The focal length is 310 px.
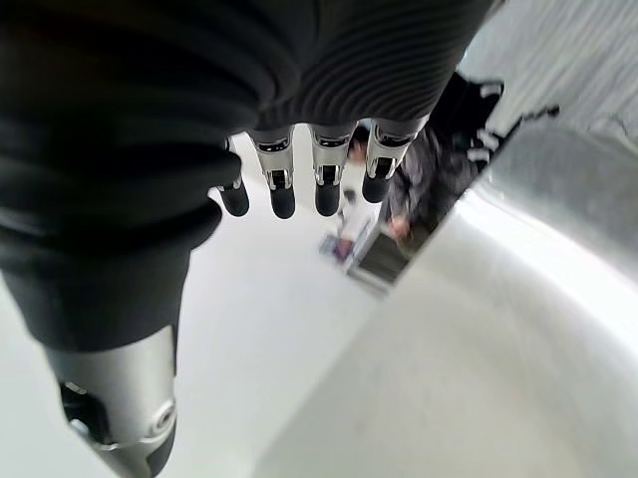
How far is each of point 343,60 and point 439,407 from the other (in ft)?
0.97

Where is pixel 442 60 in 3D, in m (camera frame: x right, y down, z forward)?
(0.027, -0.038, 0.061)

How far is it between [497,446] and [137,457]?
25.0 centimetres

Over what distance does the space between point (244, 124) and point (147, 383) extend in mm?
55

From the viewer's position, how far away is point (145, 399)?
64 millimetres

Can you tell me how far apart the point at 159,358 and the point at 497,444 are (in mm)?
259

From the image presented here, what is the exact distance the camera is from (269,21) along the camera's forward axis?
4.9 cm

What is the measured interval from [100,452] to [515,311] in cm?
31.6

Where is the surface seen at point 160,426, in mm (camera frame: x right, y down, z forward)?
(-32, 39, 71)

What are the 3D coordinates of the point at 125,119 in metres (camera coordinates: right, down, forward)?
(-0.025, -0.018, 0.043)

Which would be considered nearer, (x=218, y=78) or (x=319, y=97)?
(x=218, y=78)

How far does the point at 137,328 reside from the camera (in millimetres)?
56

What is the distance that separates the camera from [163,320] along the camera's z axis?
6.1cm

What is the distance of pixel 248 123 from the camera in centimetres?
6.4

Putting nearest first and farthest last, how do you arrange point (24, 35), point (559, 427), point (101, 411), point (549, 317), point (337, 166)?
point (24, 35) → point (101, 411) → point (337, 166) → point (559, 427) → point (549, 317)

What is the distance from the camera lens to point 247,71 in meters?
0.05

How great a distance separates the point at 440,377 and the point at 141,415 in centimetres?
29.3

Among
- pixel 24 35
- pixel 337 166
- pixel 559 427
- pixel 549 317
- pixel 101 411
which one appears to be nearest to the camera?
pixel 24 35

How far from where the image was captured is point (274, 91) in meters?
0.06

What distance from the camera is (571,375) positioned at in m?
0.23

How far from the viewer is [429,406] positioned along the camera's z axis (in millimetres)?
287

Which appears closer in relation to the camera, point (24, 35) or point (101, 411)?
point (24, 35)

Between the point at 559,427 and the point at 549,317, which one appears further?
the point at 549,317
